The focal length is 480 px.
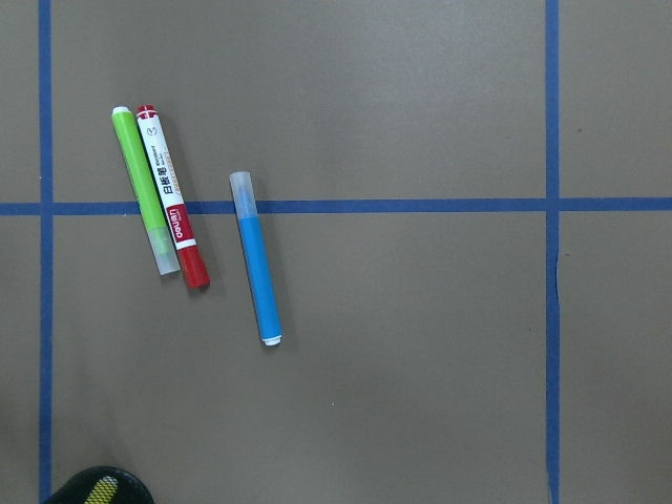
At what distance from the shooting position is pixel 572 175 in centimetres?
37.0

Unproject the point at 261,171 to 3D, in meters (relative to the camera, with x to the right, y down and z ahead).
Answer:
(-0.058, -0.061, 0.378)

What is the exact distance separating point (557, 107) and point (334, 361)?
259 mm

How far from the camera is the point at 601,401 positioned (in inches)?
14.51

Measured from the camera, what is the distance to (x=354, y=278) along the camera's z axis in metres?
0.375

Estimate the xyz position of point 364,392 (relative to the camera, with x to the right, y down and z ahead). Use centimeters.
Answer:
(2.2, 11.0, 37.4)

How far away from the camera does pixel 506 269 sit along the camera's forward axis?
0.371 metres

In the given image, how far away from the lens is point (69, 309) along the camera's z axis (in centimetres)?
38.2

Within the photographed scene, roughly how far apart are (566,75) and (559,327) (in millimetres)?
193

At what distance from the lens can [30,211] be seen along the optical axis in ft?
1.258

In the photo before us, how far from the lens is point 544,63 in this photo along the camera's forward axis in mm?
371

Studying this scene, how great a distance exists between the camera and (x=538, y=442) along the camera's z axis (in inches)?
14.56

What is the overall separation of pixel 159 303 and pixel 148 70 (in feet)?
0.604

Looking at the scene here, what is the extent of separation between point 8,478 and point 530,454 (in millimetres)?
409

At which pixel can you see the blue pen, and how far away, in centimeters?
[257,269], 36.4 centimeters
